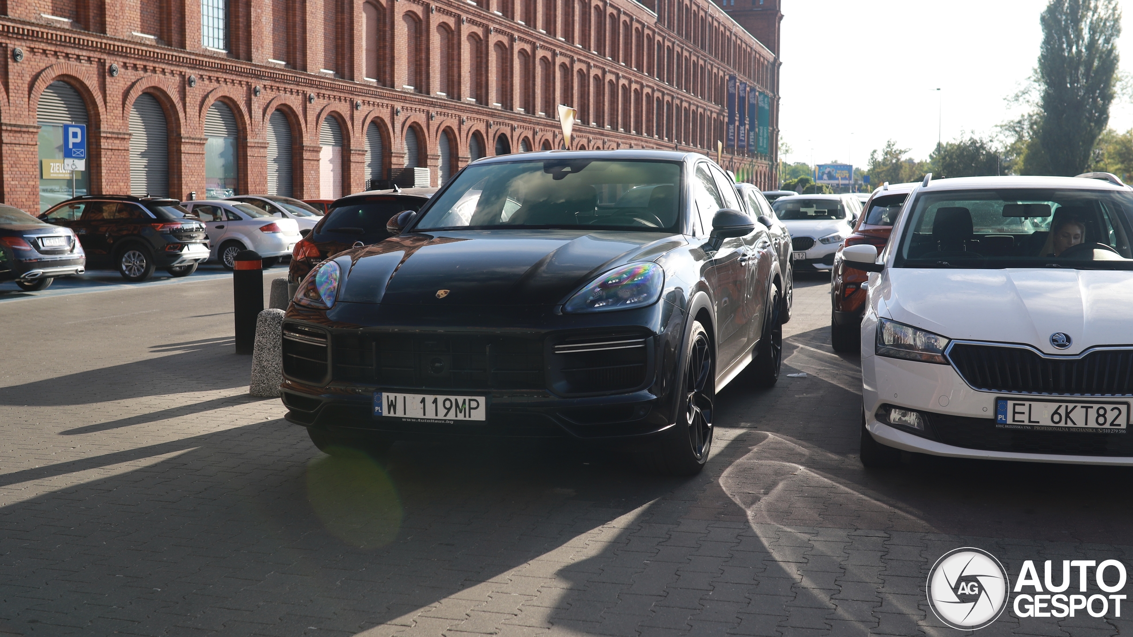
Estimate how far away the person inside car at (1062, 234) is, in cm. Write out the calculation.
Edges: (1075, 207), (1057, 256)
Real size ≈ 31.0 cm
Size in pixels = √((1075 - 1057)² + (256 - 207)²) = 52 px
Focal length ≈ 1040 px
Distance from the camera = focal length · real size / size in pixels = 1040 · 31.0 / 52 = 620.0 cm
